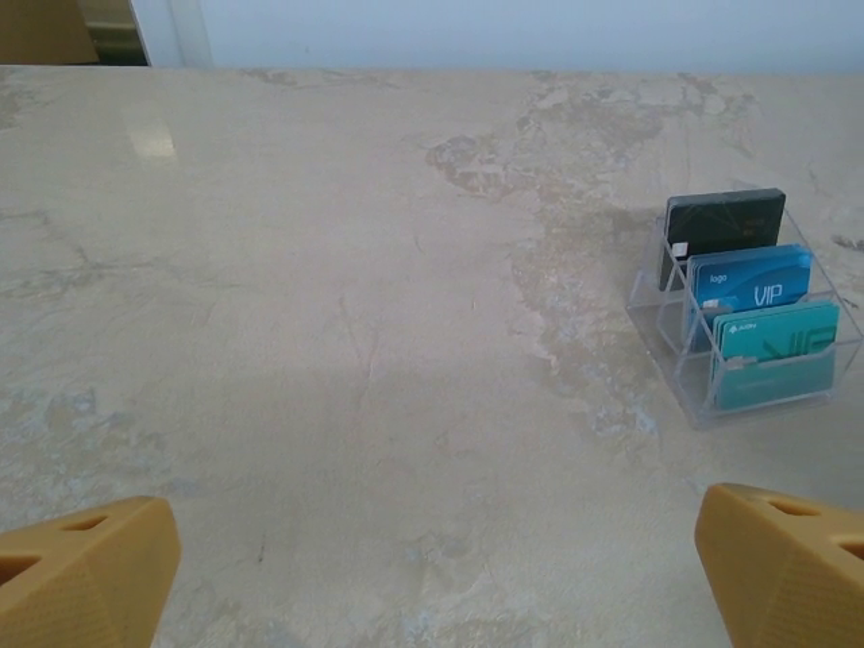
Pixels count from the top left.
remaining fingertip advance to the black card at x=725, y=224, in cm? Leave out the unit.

25.6

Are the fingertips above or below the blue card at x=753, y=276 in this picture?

below

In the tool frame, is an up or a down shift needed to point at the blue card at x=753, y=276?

down

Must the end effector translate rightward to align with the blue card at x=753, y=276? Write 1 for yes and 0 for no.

1

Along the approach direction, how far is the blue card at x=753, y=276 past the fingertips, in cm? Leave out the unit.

23.4

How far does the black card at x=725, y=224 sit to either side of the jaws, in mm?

187 right

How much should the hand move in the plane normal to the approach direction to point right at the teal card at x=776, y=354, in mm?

210 right and 85 down

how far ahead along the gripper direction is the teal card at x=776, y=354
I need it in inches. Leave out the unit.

8.2

